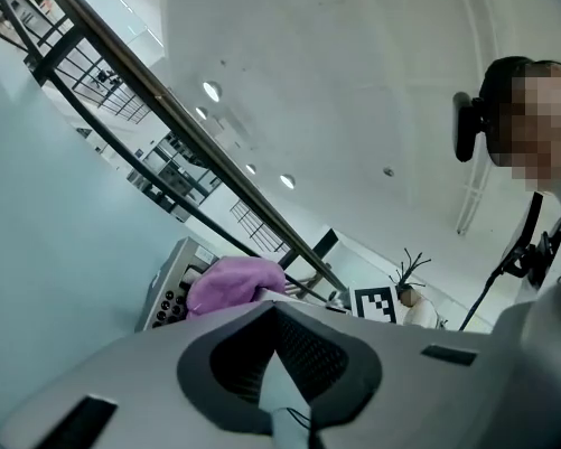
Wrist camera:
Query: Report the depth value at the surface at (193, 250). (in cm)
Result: 20.8
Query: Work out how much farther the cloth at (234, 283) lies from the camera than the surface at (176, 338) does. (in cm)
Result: 14.3
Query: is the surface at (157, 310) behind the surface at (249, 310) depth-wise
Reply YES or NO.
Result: YES.
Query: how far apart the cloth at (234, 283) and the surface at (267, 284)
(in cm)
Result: 4.7
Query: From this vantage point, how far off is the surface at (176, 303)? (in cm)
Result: 16.6
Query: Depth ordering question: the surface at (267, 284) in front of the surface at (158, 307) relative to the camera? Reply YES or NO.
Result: NO.
